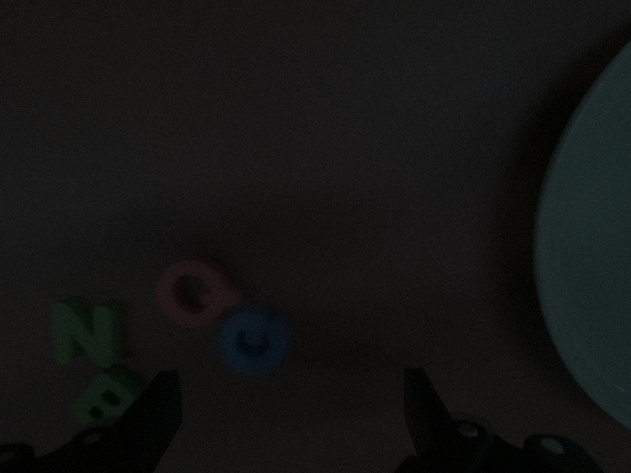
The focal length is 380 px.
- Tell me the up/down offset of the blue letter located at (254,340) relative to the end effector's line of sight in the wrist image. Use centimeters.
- Up: 1.0 cm
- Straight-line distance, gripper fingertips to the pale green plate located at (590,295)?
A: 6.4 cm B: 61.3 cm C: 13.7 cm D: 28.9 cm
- C
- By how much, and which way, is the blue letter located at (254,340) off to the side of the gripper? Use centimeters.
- Left: 1.9 cm
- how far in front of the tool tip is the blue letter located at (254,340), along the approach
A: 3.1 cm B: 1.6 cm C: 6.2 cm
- B
